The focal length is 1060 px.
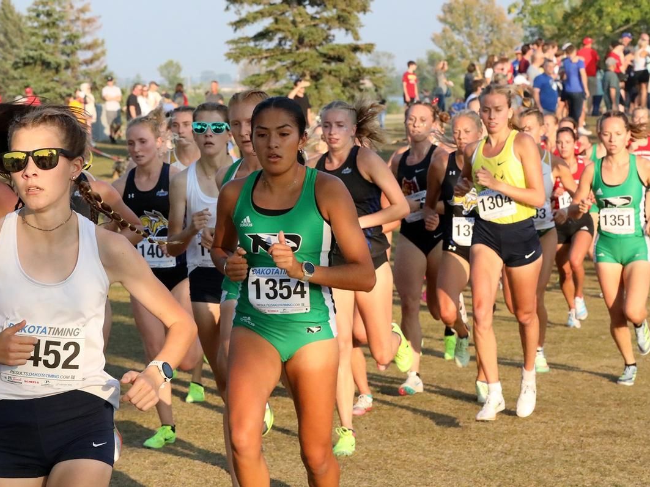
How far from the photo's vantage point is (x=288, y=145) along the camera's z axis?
16.1 ft

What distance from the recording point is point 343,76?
43107 mm

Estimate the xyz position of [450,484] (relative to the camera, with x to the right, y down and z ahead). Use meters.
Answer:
(0.73, 1.40, 6.14)

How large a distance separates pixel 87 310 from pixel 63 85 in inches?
2219

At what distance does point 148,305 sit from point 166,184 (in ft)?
13.8

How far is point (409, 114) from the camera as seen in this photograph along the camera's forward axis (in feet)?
28.8

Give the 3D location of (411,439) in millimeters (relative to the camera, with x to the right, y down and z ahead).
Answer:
(587, 1333, 7200)

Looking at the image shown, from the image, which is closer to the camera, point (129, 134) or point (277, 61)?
point (129, 134)

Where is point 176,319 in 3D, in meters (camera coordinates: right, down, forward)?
(-0.52, 0.27, 3.72)

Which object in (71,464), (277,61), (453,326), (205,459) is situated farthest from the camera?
(277,61)

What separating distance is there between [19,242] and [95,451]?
2.50 feet

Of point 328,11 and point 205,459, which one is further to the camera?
point 328,11

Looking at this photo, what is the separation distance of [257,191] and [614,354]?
19.9ft

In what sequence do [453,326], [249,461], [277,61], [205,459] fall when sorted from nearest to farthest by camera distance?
[249,461]
[205,459]
[453,326]
[277,61]

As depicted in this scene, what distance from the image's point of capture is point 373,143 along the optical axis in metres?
8.01

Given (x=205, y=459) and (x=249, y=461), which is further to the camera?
(x=205, y=459)

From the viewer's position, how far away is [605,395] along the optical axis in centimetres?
836

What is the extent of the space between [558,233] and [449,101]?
22.1 meters

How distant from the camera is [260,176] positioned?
5051 mm

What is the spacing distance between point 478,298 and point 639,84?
2130 centimetres

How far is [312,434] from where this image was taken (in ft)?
15.7

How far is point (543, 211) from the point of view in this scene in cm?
939

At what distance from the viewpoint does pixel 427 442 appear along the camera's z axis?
711 centimetres
